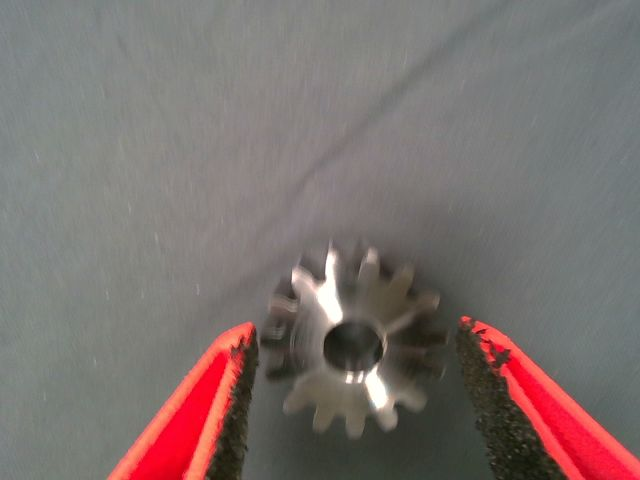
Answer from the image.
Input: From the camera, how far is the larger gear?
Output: Approximately 10.6 cm
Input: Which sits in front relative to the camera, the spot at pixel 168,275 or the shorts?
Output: Not in the image
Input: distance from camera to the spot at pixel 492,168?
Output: Approximately 13.0 cm
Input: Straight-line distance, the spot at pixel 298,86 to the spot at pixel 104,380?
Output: Approximately 12.2 cm
